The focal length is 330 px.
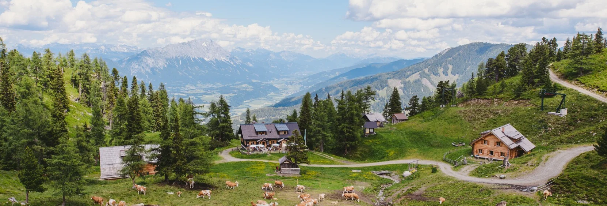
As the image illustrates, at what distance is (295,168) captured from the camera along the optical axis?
62.1m

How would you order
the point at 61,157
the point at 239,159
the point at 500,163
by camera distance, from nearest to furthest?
the point at 61,157
the point at 500,163
the point at 239,159

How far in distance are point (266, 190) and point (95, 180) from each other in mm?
30107

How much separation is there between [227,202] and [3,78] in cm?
7540

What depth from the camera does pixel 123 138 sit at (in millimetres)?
71264

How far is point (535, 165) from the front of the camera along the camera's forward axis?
47.3 metres

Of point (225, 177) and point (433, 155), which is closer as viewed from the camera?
point (225, 177)

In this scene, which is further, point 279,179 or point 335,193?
point 279,179

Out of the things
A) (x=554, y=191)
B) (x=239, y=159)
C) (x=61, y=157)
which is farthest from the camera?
(x=239, y=159)

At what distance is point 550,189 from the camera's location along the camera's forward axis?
3636 centimetres

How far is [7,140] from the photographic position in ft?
182

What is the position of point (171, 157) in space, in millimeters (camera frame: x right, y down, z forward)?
(-17640, 7292, 43046)

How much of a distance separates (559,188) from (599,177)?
3.93m

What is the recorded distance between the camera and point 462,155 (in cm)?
7182

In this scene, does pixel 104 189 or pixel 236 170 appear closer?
pixel 104 189

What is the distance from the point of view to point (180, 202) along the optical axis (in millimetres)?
34979

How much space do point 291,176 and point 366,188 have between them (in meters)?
14.3

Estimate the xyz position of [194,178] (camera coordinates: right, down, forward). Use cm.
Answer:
(-1450, 999, 4312)

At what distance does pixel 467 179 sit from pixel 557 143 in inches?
1158

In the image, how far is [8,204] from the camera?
84.0 ft

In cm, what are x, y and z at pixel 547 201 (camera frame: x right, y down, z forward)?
(2357, 957, 3332)

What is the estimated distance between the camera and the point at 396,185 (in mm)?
56103

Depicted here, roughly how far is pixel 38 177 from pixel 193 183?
18266 millimetres
